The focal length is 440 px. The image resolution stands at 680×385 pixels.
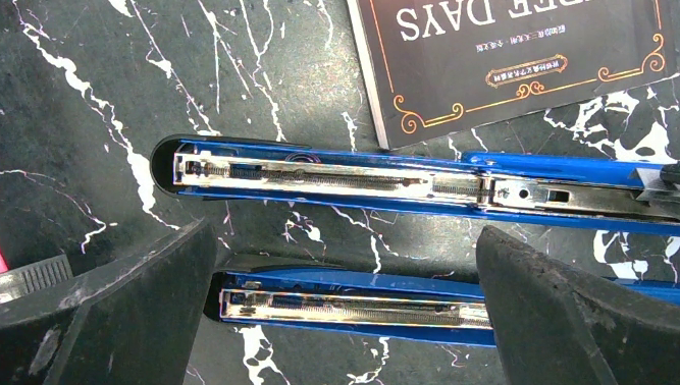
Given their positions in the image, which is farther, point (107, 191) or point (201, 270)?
point (107, 191)

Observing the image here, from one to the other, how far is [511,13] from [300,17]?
0.310 ft

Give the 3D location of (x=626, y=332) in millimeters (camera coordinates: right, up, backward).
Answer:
(45, -22, -69)

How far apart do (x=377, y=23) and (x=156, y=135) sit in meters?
0.113

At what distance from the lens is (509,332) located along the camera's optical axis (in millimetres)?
119

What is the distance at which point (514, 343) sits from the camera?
0.381 feet

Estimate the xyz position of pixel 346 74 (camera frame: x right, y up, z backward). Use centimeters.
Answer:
(0.3, 5.5, -20.4)

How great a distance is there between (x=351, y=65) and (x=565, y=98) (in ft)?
0.328

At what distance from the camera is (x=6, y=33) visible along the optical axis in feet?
0.648

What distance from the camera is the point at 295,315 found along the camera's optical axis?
0.195m

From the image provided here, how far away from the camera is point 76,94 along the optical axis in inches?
7.98

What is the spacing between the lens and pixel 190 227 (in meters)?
0.138

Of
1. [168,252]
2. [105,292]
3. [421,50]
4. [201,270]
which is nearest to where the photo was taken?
[105,292]

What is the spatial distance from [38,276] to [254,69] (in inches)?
4.81

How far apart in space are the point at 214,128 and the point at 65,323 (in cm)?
14.3

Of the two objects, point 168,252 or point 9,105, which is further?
point 9,105

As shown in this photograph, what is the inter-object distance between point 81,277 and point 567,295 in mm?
102

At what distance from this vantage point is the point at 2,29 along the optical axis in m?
0.197

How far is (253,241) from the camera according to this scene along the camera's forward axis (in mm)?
216

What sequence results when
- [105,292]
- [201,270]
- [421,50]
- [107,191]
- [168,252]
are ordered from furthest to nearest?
[107,191], [421,50], [201,270], [168,252], [105,292]

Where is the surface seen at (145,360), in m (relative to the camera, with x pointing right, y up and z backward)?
(-0.045, -0.038, -0.103)

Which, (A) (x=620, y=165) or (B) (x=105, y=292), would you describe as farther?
(A) (x=620, y=165)

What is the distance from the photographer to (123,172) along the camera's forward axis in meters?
0.209
